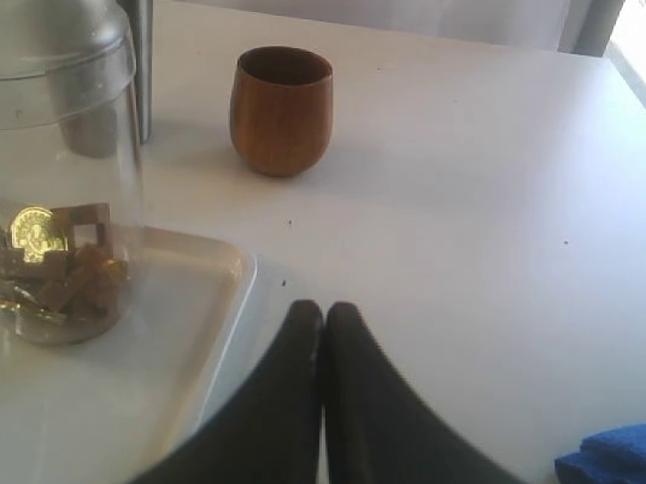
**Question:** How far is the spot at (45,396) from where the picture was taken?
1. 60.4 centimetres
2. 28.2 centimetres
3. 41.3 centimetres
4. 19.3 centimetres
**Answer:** 2. 28.2 centimetres

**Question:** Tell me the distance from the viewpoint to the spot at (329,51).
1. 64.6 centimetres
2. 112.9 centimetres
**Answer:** 1. 64.6 centimetres

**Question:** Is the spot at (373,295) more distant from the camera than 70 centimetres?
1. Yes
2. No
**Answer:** 2. No

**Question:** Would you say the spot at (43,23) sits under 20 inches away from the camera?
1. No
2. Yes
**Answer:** 2. Yes

